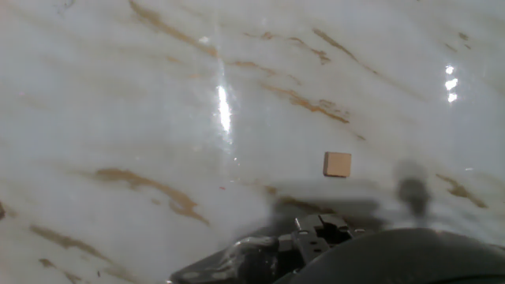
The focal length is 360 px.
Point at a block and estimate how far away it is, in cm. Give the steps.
Pixel: (337, 160)
Endpoints: (324, 163), (350, 165)
Apparent size = sqrt((350 - 324)^2 + (165 - 163)^2) = 26 px
Real size ≈ 2.2 cm
Depth = focal length * real size / apparent size = 360 * 2.2 / 26 = 30.5 cm
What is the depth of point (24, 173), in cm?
31.9
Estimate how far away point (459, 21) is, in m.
0.341
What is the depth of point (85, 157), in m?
0.322
